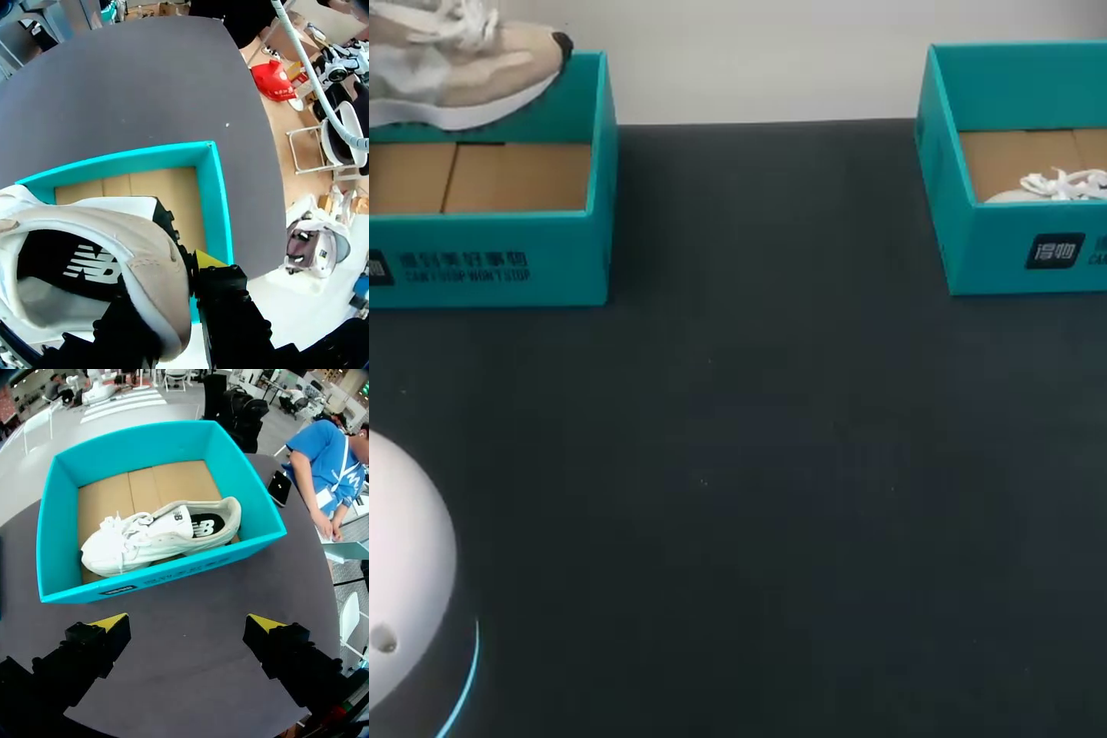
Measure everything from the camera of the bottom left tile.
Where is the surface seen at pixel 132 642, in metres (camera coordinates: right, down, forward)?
(-0.103, 0.173, 0.272)

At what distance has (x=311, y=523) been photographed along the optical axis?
40.3 centimetres

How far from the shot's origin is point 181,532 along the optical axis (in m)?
0.226

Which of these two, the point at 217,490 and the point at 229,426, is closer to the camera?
the point at 217,490

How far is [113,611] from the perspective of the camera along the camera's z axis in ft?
0.934

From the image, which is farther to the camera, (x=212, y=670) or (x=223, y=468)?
(x=223, y=468)

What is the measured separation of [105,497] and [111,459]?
9.5 centimetres

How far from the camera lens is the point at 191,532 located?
0.740 feet

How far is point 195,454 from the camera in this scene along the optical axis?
1.230 ft

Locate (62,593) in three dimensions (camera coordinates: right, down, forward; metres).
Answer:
(-0.154, 0.049, 0.155)

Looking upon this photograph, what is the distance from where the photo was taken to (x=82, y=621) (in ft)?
0.883

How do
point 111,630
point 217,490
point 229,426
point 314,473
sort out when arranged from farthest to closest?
point 229,426 → point 314,473 → point 217,490 → point 111,630

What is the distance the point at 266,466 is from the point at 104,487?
0.508 metres

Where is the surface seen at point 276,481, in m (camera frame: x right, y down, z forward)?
(0.287, -0.229, 0.415)

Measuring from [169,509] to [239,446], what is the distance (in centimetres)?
99.9

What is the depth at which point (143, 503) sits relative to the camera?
1.137 feet

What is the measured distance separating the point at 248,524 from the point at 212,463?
19.1cm

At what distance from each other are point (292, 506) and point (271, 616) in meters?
0.337

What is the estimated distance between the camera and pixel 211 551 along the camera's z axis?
19.0cm

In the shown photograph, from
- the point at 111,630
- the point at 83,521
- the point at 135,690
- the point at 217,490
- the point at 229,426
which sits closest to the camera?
the point at 111,630

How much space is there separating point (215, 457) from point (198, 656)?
44.5 cm

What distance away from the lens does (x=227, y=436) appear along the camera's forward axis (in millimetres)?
264

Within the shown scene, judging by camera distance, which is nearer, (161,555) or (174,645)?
(161,555)
